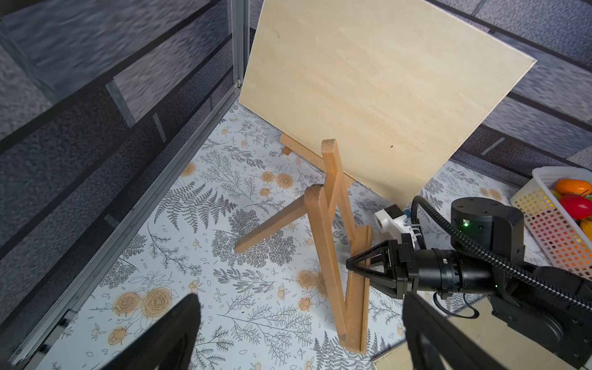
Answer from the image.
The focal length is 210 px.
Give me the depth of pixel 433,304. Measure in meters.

about 0.416 m

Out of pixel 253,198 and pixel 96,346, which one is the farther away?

pixel 253,198

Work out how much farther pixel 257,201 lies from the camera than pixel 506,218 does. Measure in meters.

about 0.211 m

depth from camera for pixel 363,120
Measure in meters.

about 0.415 m

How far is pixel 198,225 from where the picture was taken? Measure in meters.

about 0.393 m

